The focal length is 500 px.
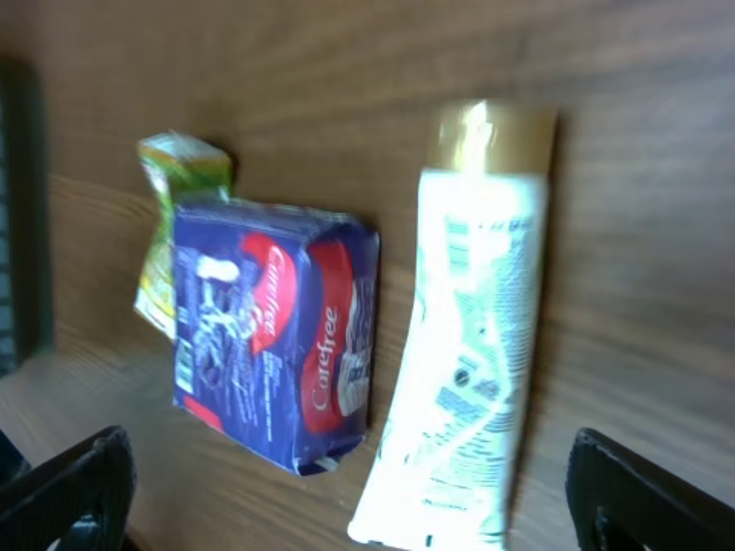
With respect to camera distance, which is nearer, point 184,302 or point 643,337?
point 643,337

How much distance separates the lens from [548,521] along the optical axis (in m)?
0.228

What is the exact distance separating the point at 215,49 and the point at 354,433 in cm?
25.6

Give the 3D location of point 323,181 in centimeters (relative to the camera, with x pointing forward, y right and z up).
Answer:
(28.0, -2.5, 5.3)

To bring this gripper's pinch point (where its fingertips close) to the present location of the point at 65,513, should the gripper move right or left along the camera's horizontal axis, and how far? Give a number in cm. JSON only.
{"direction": "left", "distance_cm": 4.1}

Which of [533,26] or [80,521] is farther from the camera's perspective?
[533,26]

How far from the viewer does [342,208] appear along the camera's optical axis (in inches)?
10.82

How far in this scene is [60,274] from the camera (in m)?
0.522

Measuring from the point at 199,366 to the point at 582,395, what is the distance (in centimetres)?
19.7

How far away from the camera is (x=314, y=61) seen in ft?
0.891

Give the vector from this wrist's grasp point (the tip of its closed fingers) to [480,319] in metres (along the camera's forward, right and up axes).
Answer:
(0.097, 0.047, 0.018)

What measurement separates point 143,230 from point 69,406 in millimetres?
290

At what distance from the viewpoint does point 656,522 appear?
0.070 meters

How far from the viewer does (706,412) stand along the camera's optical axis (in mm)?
185

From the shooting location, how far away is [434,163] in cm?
19.6

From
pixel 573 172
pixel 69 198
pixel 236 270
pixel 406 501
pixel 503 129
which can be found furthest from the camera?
pixel 69 198

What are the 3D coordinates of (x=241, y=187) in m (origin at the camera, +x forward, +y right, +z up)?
(0.322, -0.083, 0.058)

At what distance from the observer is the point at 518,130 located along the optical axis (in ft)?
0.586

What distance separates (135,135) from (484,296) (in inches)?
13.04

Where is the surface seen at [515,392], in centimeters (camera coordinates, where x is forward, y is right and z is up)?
(19.3, 5.7, -4.5)

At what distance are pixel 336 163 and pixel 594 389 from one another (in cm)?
16.8

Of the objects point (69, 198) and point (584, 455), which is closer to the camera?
point (584, 455)

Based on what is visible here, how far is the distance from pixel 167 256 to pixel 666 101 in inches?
11.04

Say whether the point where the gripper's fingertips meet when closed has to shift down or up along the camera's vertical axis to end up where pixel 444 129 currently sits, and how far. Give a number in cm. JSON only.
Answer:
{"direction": "up", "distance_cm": 8.9}

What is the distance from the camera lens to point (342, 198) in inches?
10.77

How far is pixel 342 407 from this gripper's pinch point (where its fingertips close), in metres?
0.163

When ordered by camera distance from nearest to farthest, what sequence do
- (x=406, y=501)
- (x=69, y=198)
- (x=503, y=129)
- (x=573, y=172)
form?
(x=503, y=129) < (x=573, y=172) < (x=406, y=501) < (x=69, y=198)
